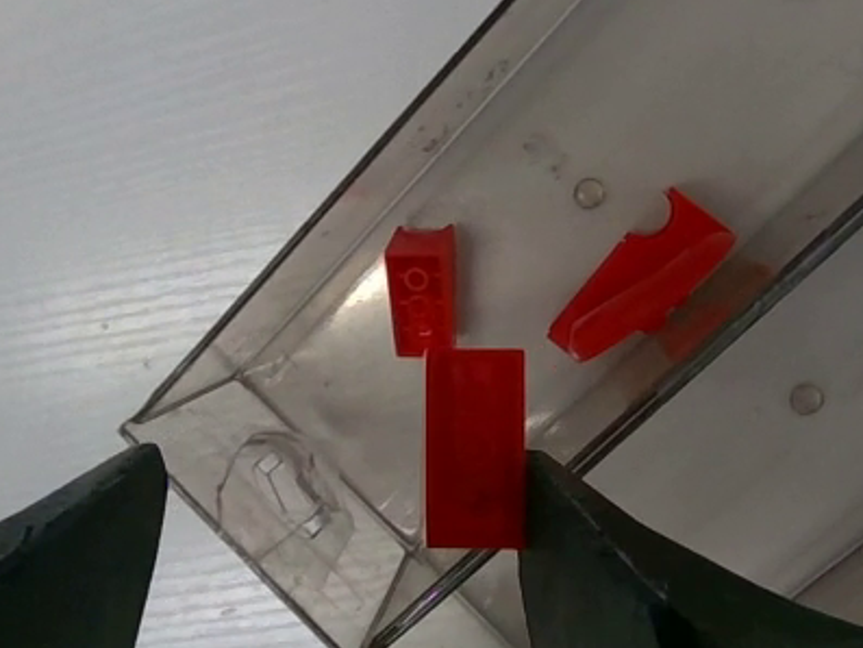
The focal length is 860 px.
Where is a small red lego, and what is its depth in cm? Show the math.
Location: (418, 255)
Edges: (420, 229), (420, 355)
Size in pixels = 355 − 229 = 126 px
Actual size ≈ 3.4 cm
Depth = focal length × actual size ÷ size in pixels = 860 × 3.4 ÷ 126 = 23.2 cm
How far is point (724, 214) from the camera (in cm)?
21.8
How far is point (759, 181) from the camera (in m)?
0.215
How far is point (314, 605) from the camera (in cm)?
19.8
